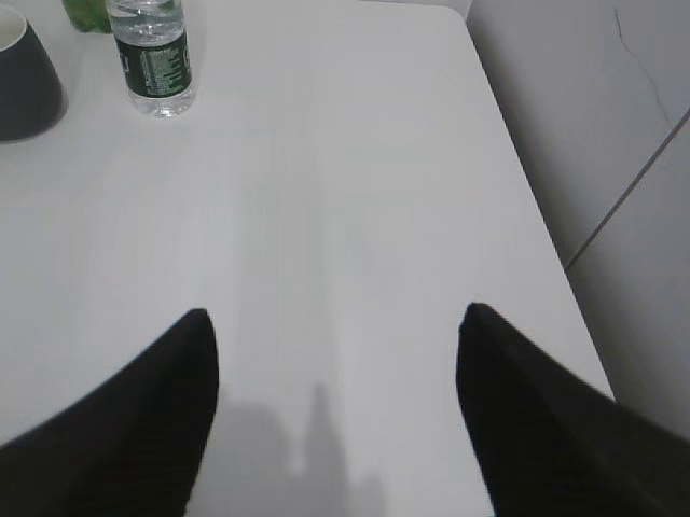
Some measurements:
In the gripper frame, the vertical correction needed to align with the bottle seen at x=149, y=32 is 4.8 cm up.
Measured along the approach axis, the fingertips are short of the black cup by 34.2 cm.
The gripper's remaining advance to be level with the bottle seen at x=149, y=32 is 34.8 cm.
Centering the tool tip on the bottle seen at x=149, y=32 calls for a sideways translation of 14.3 cm left.
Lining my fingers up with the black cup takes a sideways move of 24.0 cm left.
